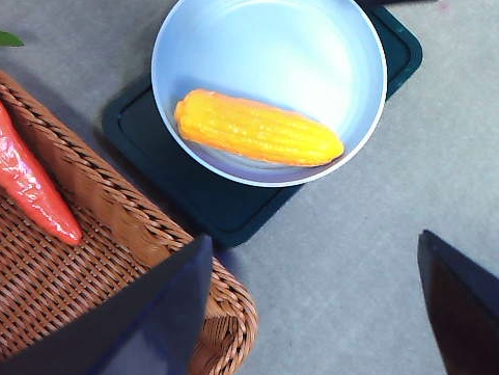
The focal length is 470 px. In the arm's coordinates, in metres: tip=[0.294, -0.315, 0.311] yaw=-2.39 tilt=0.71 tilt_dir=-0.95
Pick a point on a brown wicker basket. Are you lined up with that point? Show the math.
Brown wicker basket: at (50, 288)
Where the gripper would land if it went straight down: (283, 283)
Gap right in the picture ≈ -0.175 m
Gap up in the picture ≈ -0.002 m
Picture right, in the arm's axes = (cos(yaw), sin(yaw)) = (cos(-2.39), sin(-2.39)) = (-0.731, -0.683)
Picture up, in the arm's axes = (-sin(yaw), cos(yaw)) = (0.683, -0.731)
Move = gap right × picture right + gap up × picture up = -0.175 × (-0.731, -0.683) + (-0.002) × (0.683, -0.731) = (0.127, 0.121) m
Target = tip + move = (0.294, -0.315) + (0.127, 0.121) = (0.421, -0.194) m
Length of the move = √(0.127² + 0.121²) = 0.175 m
Lined up (within 0.02 m)? 0.175 ≥ 0.02, so no
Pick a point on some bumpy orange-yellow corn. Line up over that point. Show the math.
Bumpy orange-yellow corn: at (258, 128)
Where the gripper would land if it went straight down: (283, 283)
Gap right in the picture ≈ -0.023 m
Gap up in the picture ≈ 0.119 m
Picture right, in the arm's axes = (cos(yaw), sin(yaw)) = (cos(-2.39), sin(-2.39)) = (-0.731, -0.683)
Picture up, in the arm's axes = (-sin(yaw), cos(yaw)) = (0.683, -0.731)
Move = gap right × picture right + gap up × picture up = -0.023 × (-0.731, -0.683) + 0.119 × (0.683, -0.731) = (0.098, -0.071) m
Target = tip + move = (0.294, -0.315) + (0.098, -0.071) = (0.392, -0.386) m
Length of the move = √(0.098² + (-0.071)²) = 0.121 m
Lined up before moving (within 0.02 m)? 0.121 ≥ 0.02, so no
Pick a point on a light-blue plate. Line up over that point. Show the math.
Light-blue plate: at (278, 27)
Where the gripper would land if it went straight down: (283, 283)
Gap right in the picture ≈ -0.009 m
Gap up in the picture ≈ 0.232 m
Picture right, in the arm's axes = (cos(yaw), sin(yaw)) = (cos(-2.39), sin(-2.39)) = (-0.731, -0.683)
Picture up, in the arm's axes = (-sin(yaw), cos(yaw)) = (0.683, -0.731)
Move = gap right × picture right + gap up × picture up = -0.009 × (-0.731, -0.683) + 0.232 × (0.683, -0.731) = (0.165, -0.163) m
Target = tip + move = (0.294, -0.315) + (0.165, -0.163) = (0.459, -0.478) m
Length of the move = √(0.165² + (-0.163)²) = 0.232 m
Lined up before moving (within 0.02 m)? 0.232 ≥ 0.02, so no
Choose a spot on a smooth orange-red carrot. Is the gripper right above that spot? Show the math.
Smooth orange-red carrot: at (18, 173)
Where the gripper would land if it went straight down: (283, 283)
Gap right in the picture ≈ -0.191 m
Gap up in the picture ≈ 0.073 m
Picture right, in the arm's axes = (cos(yaw), sin(yaw)) = (cos(-2.39), sin(-2.39)) = (-0.731, -0.683)
Picture up, in the arm's axes = (-sin(yaw), cos(yaw)) = (0.683, -0.731)
Move = gap right × picture right + gap up × picture up = -0.191 × (-0.731, -0.683) + 0.073 × (0.683, -0.731) = (0.189, 0.077) m
Target = tip + move = (0.294, -0.315) + (0.189, 0.077) = (0.483, -0.238) m
Length of the move = √(0.189² + 0.077²) = 0.204 m
Lined up (within 0.02 m)? 0.204 ≥ 0.02, so no
